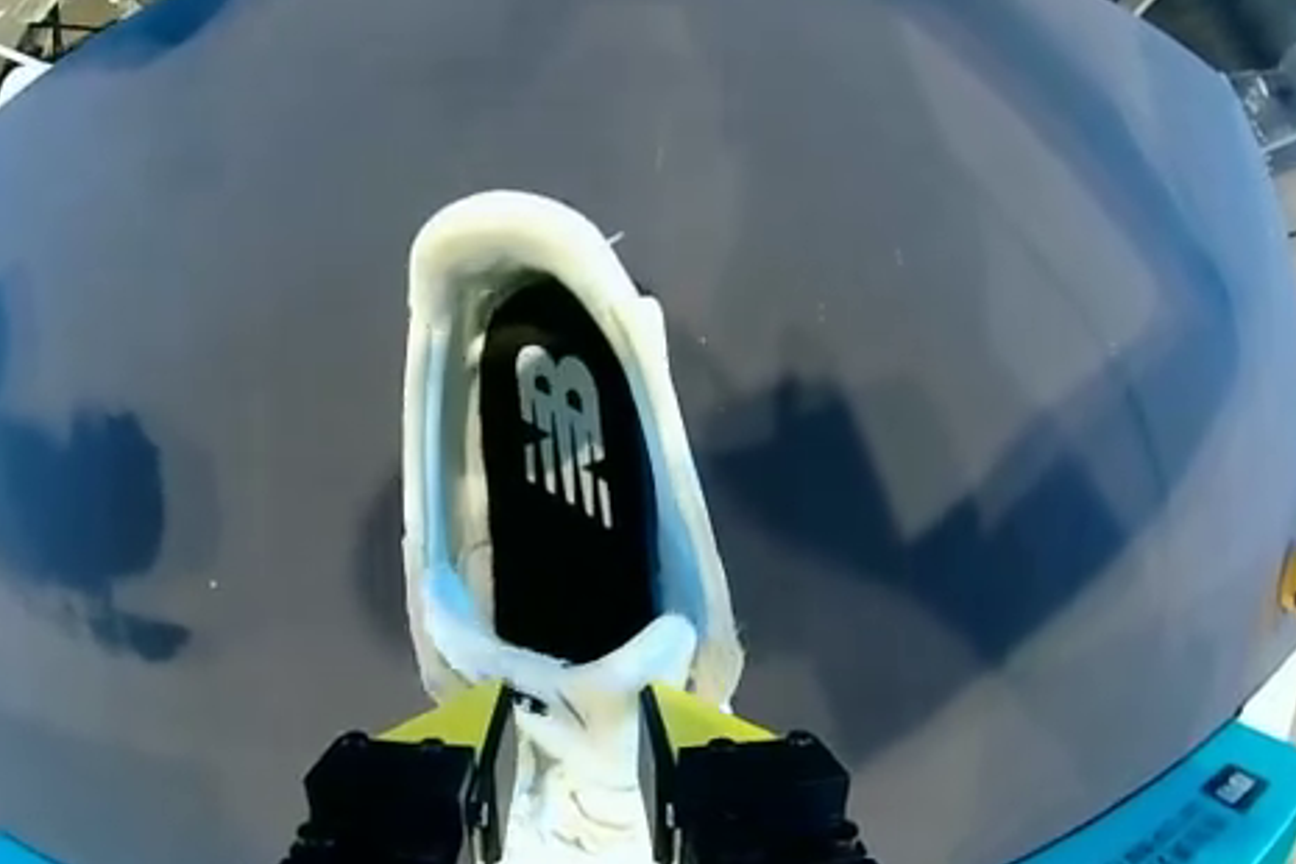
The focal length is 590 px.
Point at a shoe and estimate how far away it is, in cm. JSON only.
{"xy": [564, 564], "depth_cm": 19.7}
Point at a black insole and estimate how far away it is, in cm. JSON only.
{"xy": [569, 486], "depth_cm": 19.3}
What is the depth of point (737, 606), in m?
0.234
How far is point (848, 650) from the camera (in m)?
0.233
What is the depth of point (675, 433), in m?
0.149
